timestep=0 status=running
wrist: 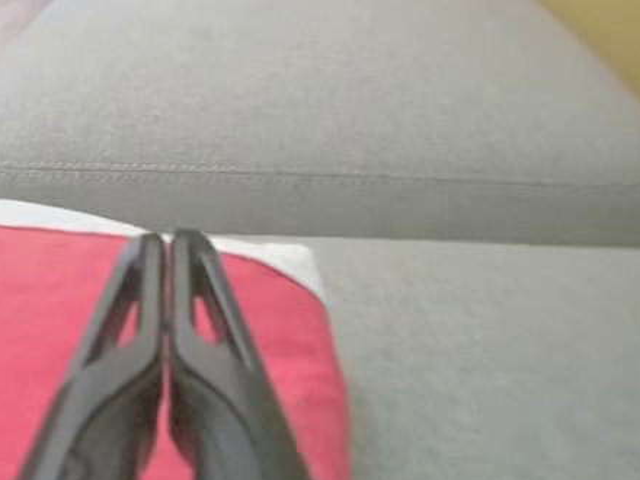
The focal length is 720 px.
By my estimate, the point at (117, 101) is 503 mm from the camera.
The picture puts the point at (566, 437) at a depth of 242 mm.
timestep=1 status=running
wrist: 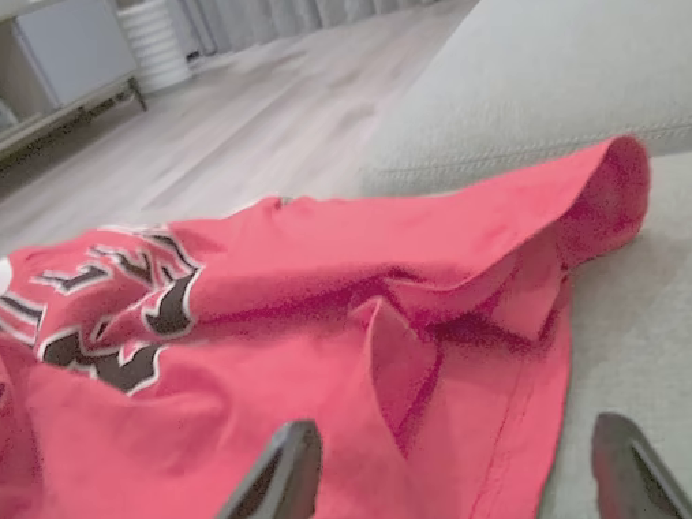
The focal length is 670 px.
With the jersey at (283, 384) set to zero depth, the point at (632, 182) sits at 34 mm.
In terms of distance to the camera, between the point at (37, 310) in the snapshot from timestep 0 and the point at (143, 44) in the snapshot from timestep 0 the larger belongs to the point at (143, 44) in the snapshot from timestep 0.
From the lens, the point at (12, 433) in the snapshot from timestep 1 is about 226 mm away.
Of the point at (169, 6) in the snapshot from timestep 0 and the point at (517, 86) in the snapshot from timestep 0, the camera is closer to the point at (517, 86) in the snapshot from timestep 0.
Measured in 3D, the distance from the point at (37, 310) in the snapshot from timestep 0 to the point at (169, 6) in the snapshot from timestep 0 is 522 mm.
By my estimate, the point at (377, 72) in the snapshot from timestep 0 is 552 mm from the camera.
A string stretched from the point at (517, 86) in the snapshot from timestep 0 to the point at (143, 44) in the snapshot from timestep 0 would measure 290 mm.
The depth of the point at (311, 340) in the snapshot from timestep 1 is 240 mm.
